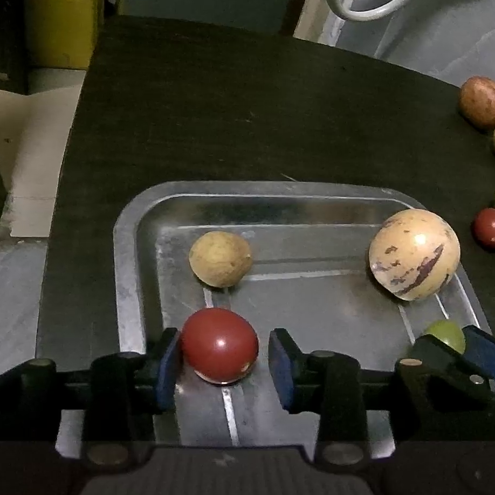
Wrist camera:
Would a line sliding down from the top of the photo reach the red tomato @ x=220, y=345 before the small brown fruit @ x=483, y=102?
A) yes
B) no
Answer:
B
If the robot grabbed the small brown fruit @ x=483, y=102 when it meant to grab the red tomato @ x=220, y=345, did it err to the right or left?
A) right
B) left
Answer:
A
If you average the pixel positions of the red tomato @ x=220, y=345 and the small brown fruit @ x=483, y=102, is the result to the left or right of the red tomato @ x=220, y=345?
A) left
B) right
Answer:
B
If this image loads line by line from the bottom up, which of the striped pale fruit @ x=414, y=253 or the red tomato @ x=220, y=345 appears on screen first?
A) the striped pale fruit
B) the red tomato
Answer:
B
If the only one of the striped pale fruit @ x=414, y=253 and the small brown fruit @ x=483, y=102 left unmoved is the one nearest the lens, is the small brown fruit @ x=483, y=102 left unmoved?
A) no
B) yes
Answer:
A
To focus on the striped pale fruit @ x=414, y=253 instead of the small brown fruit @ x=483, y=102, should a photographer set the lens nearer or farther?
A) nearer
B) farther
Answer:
A
